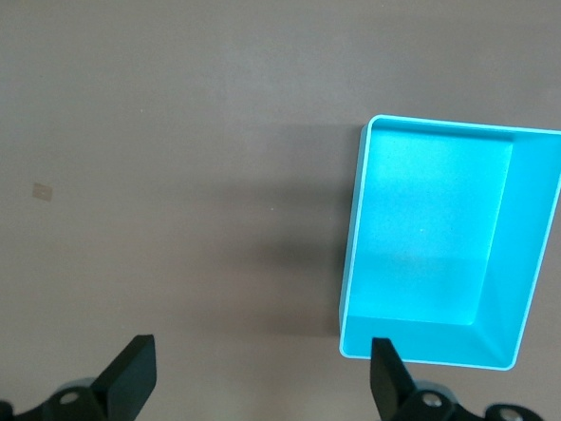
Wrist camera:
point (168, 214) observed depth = 56.4 centimetres
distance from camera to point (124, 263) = 58.6 centimetres
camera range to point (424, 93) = 50.7 centimetres
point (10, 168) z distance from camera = 56.1 centimetres
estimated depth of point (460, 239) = 54.9 centimetres
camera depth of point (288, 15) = 49.5 centimetres
